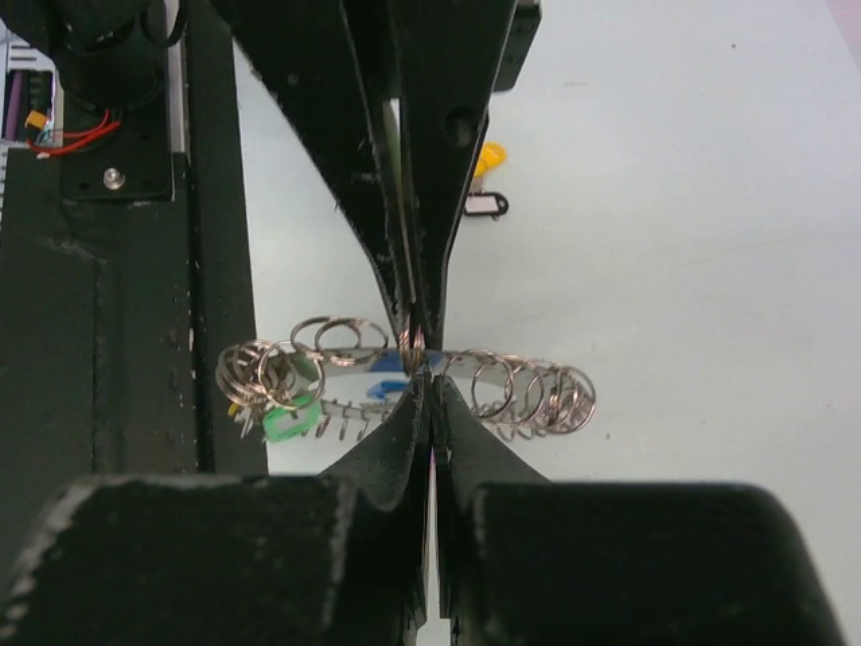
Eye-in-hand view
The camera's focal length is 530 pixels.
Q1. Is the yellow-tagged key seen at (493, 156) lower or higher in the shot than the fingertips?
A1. higher

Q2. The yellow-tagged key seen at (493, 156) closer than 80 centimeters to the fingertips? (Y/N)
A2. Y

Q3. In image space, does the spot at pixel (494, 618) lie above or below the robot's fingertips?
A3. below

